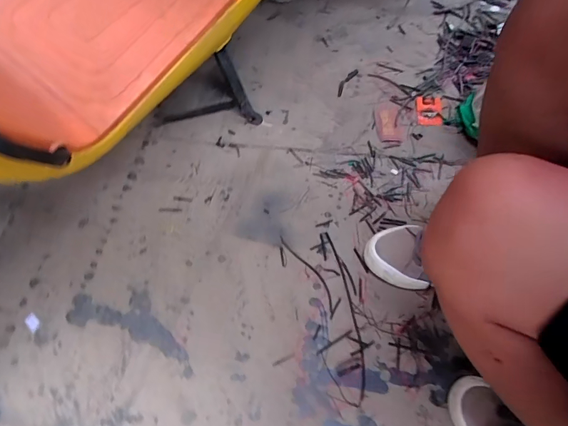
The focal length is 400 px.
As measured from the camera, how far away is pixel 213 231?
0.753 m

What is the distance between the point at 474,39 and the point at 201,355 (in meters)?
0.889

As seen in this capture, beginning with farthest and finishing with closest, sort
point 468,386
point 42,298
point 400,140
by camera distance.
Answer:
point 400,140
point 42,298
point 468,386

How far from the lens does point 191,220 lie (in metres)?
0.763

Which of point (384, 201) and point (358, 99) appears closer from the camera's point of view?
point (384, 201)

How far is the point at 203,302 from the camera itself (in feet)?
2.275

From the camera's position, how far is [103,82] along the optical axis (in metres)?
0.628

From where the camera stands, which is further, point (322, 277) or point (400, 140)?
point (400, 140)

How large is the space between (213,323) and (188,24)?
505 mm

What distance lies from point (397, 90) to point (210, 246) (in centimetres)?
53.2

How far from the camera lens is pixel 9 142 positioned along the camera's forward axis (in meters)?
0.407

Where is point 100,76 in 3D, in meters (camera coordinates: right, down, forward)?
(-0.284, -0.211, 0.627)

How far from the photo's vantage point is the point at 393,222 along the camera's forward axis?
2.444 feet

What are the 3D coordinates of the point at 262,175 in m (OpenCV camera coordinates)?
(-0.043, -0.073, 0.800)

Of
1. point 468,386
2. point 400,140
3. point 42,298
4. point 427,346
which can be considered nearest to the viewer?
point 468,386

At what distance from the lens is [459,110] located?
0.839 meters

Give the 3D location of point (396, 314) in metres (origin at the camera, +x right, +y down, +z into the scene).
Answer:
(0.188, 0.170, 0.669)

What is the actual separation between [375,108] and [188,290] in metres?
0.536

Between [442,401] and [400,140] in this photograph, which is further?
[400,140]

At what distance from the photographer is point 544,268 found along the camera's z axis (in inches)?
11.45

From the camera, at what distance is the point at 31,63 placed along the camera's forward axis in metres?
0.604

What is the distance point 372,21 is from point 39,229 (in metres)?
0.883

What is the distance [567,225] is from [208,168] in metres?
0.649
